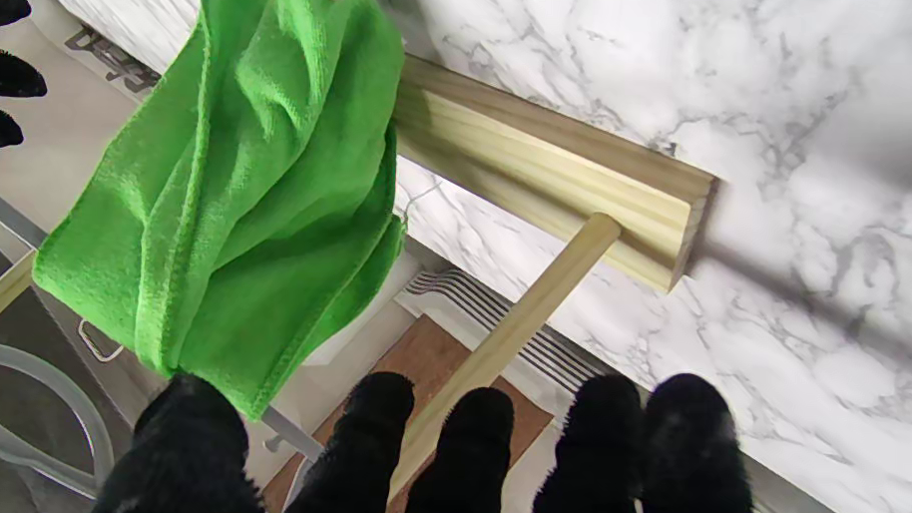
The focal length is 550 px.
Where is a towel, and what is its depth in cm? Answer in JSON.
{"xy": [222, 250], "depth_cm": 24.7}
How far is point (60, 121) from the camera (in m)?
0.782
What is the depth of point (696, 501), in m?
0.100
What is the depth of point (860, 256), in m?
0.183
